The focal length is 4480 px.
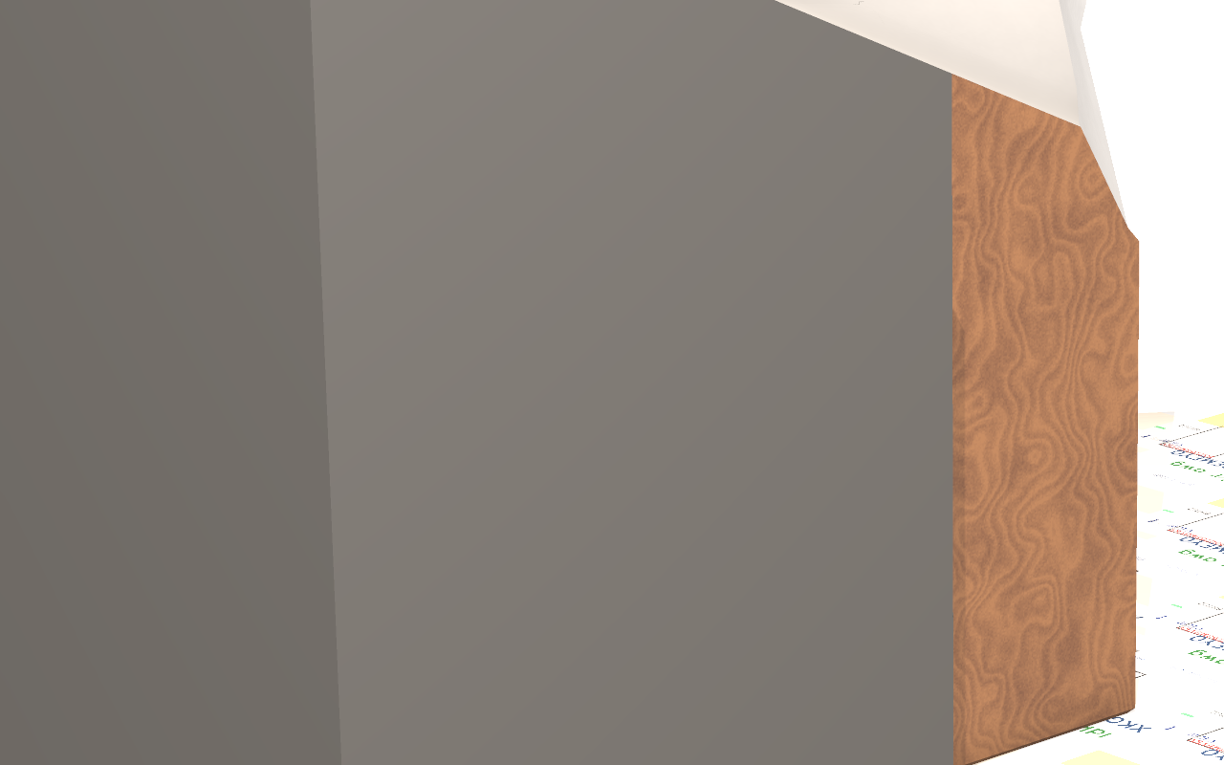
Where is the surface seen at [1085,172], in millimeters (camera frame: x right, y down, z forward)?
(318, -141, 3013)

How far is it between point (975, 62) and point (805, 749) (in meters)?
1.84

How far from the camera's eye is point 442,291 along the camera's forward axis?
217.6 centimetres

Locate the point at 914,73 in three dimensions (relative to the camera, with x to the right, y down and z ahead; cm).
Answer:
(15.9, -16.2, 235.2)

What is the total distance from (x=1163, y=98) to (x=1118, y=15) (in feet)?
0.04

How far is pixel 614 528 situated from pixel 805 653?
16.2 centimetres

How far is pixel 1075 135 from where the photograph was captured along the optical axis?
9.842 feet

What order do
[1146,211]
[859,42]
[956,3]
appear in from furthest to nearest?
[859,42] → [956,3] → [1146,211]

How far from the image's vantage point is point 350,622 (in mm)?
2179

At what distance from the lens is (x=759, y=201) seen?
2.30 meters

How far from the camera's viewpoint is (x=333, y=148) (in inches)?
83.32

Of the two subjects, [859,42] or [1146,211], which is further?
[859,42]

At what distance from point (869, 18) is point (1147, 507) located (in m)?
3.08

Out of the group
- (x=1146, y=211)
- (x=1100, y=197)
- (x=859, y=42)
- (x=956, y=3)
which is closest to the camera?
(x=1146, y=211)

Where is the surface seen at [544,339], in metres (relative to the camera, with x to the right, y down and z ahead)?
(-0.033, -0.021, 2.224)

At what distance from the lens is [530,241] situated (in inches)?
86.82

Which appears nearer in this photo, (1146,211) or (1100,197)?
(1146,211)

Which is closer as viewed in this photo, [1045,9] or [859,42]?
[1045,9]

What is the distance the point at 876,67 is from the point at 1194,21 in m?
1.82

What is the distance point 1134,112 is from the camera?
1.702ft

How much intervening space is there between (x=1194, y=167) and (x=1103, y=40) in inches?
0.73

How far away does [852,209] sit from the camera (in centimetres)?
234.2

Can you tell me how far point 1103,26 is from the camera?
0.52 meters
